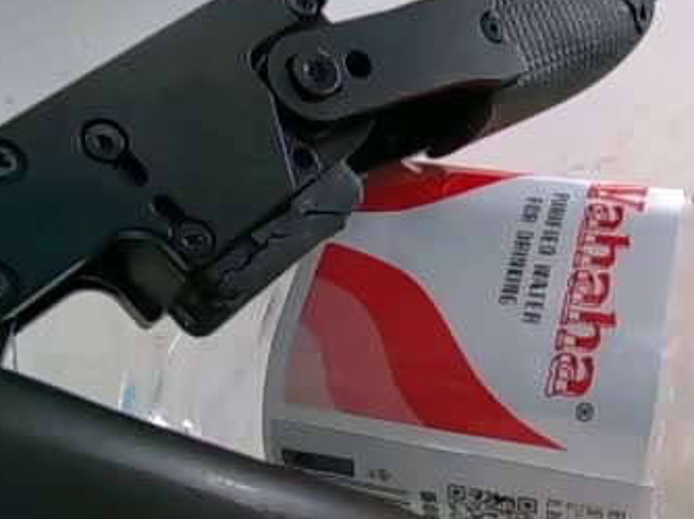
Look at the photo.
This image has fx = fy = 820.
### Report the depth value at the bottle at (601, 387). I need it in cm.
Approximately 8.8cm.

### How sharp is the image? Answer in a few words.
Slightly soft, but mostly clear

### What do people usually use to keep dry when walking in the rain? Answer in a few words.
An umbrella or raincoat

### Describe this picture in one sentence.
A black mechanical gripper with screws and a textured finger is in front of a clear Wahaha purified water bottle with a red and white label, against a pale background.

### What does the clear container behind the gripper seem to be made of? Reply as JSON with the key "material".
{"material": "plastic"}

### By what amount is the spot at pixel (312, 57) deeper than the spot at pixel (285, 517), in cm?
Approximately 2.3cm.

